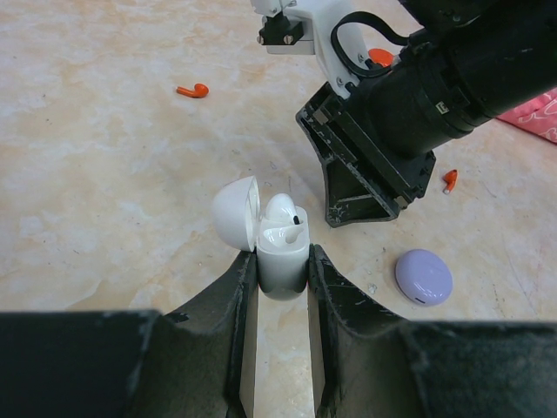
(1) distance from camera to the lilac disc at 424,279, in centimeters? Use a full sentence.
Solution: The z-distance from the camera to the lilac disc at 424,279 is 27.9 cm.
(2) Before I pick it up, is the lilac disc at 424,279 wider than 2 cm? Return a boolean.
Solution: True
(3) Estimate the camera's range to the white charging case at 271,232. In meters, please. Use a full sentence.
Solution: The distance between the lens and the white charging case at 271,232 is 0.129 m.
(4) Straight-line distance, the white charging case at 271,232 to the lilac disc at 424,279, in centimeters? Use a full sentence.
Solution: The estimated distance from the lilac disc at 424,279 to the white charging case at 271,232 is 19.8 cm.
